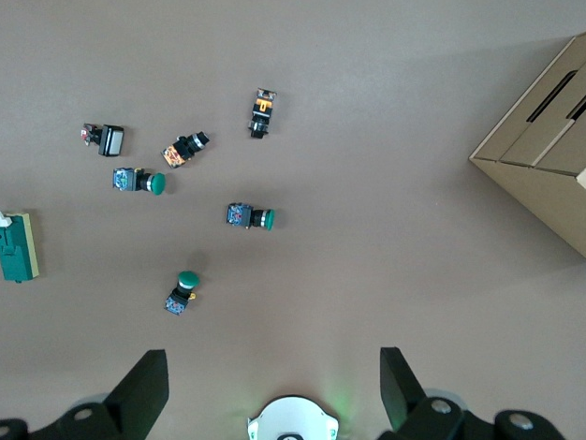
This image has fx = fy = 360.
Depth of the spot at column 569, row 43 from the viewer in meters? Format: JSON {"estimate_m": 0.565}
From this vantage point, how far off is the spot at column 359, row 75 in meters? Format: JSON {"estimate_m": 0.588}
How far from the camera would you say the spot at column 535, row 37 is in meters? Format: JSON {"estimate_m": 0.568}
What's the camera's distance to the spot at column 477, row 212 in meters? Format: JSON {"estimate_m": 0.640}
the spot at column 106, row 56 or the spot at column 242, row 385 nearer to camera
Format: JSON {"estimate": "spot at column 106, row 56"}
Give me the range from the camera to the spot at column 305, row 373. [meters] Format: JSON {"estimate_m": 0.727}
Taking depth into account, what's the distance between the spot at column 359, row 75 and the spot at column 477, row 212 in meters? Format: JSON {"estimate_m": 0.317}
